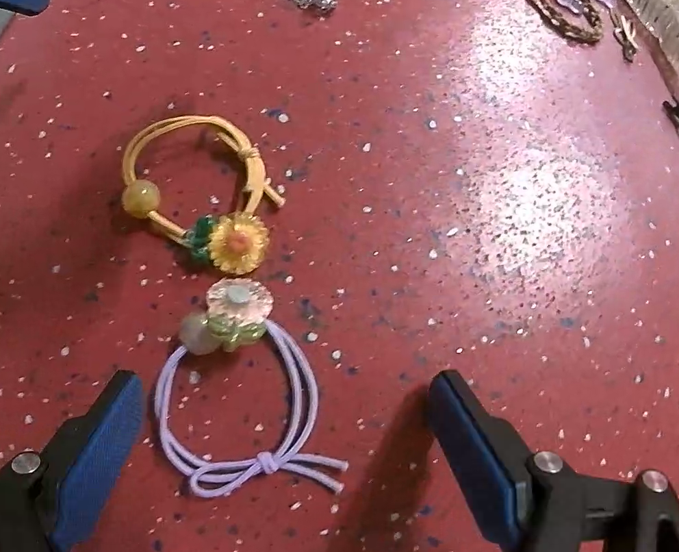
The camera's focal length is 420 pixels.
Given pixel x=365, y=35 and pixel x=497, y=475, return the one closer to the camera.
Pixel x=497, y=475
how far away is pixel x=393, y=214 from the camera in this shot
14.1 centimetres
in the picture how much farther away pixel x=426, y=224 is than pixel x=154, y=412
2.4 centimetres
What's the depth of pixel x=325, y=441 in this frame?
11.8 centimetres
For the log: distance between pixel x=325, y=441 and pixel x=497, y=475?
5.7 centimetres
